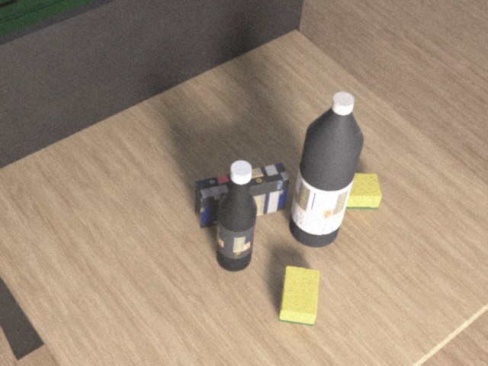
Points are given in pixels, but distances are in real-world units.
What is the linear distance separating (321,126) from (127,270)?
402mm

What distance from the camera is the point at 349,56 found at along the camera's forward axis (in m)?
2.555

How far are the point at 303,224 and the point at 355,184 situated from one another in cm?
14.8

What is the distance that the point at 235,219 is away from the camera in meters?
1.040

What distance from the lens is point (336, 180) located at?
3.447 ft

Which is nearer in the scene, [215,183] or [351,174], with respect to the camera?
[351,174]

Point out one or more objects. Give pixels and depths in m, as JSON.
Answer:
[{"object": "sponge", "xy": [299, 296], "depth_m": 1.090}, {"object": "box", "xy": [261, 188], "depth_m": 1.168}]

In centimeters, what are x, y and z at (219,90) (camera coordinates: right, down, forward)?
(-5.0, -19.1, 142.5)

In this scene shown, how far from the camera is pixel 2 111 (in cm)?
117.5

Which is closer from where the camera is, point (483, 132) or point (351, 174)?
point (351, 174)

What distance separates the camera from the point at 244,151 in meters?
1.322

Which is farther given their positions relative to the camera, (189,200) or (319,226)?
(189,200)

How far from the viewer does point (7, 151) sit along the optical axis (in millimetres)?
1242

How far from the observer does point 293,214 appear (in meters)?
1.168

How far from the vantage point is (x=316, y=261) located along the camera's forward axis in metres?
1.174

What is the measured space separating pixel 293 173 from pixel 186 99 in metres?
0.281

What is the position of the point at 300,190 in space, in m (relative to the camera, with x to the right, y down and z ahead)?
(0.090, 0.012, 1.110)

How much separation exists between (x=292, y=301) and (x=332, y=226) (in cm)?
15.2
